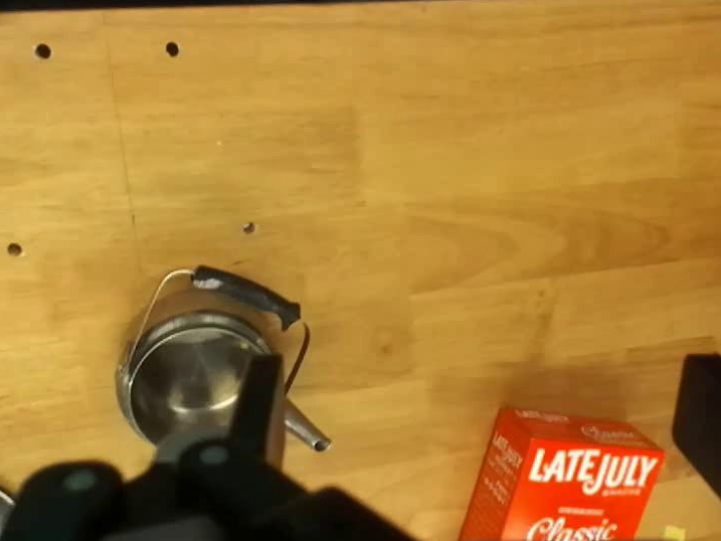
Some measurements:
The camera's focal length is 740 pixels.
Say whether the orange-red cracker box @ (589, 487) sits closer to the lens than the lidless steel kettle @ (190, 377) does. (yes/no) No.
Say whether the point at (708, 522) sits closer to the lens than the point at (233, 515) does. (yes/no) No.
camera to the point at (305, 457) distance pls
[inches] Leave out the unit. 23.5
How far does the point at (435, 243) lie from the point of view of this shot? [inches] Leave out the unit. 22.5
